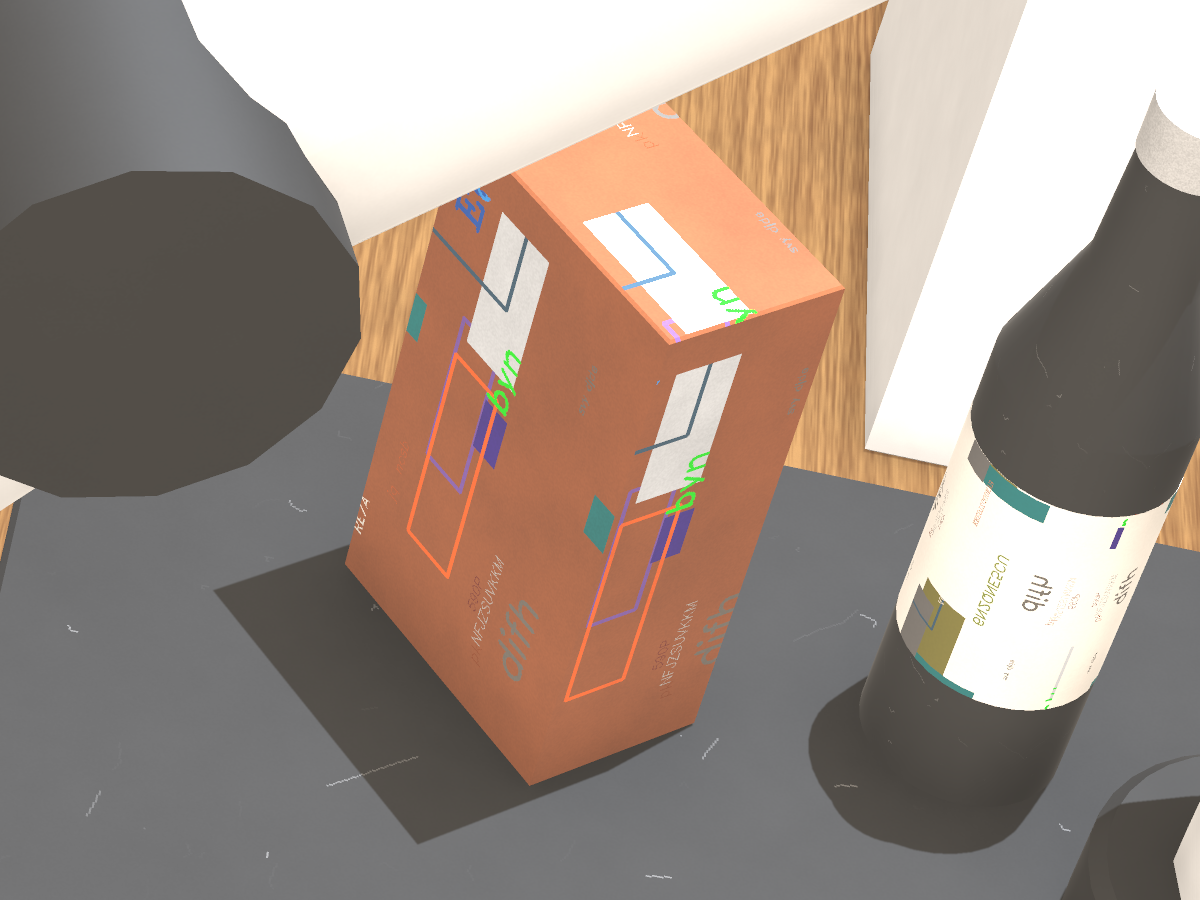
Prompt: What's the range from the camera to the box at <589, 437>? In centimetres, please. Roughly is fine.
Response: 114 cm

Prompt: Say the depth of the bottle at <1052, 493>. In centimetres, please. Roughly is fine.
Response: 117 cm

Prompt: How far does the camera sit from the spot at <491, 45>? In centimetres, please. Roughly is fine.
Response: 83 cm

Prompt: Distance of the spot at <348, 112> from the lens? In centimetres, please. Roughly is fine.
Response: 83 cm

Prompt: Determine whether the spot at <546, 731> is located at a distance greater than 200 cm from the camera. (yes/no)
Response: no

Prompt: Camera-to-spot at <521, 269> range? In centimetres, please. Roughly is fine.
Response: 115 cm

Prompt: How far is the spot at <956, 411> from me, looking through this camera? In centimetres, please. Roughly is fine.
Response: 272 cm

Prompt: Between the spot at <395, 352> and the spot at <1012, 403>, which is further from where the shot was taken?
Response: the spot at <395, 352>

